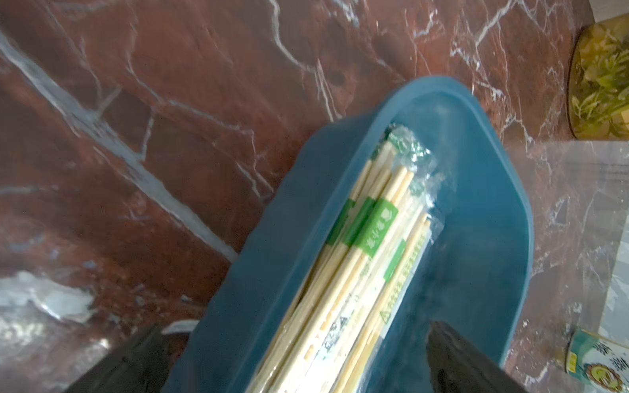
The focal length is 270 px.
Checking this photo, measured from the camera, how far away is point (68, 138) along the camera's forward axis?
9.1cm

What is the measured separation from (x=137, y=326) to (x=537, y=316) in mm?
487

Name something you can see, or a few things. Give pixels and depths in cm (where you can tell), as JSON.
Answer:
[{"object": "box wall", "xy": [483, 237]}, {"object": "chopsticks", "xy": [364, 255], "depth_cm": 13.3}]

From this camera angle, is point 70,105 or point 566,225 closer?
point 70,105

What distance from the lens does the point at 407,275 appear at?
0.163m

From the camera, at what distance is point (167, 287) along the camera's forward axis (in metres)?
0.118

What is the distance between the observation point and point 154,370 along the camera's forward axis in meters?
0.088

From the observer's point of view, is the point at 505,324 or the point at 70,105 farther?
the point at 505,324

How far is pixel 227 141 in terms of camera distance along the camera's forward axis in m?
0.125

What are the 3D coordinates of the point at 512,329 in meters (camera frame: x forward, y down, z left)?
(0.189, 0.081, -0.128)

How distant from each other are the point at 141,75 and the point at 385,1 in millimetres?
153

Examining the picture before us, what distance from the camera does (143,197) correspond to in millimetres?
108

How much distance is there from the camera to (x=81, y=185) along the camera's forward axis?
95mm

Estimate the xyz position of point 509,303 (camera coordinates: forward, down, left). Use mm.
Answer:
(193, 67, -130)

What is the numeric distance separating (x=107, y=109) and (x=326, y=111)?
4.20 inches

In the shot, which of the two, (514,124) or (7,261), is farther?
(514,124)

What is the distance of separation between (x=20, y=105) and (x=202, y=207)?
72 mm

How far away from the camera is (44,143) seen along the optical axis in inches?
3.44
